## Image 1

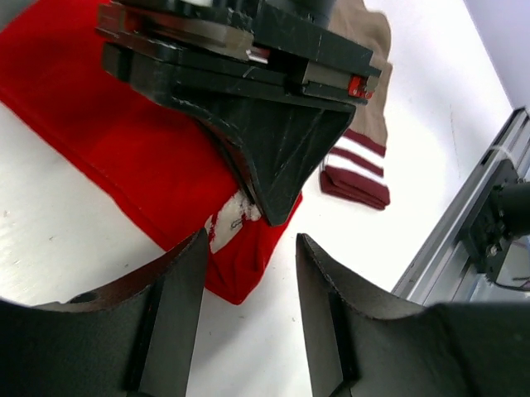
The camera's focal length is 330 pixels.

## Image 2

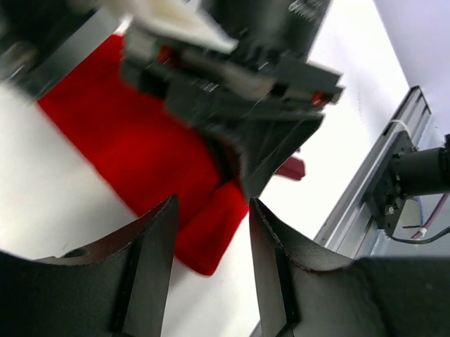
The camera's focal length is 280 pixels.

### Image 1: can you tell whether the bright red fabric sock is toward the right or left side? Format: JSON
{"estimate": "left"}

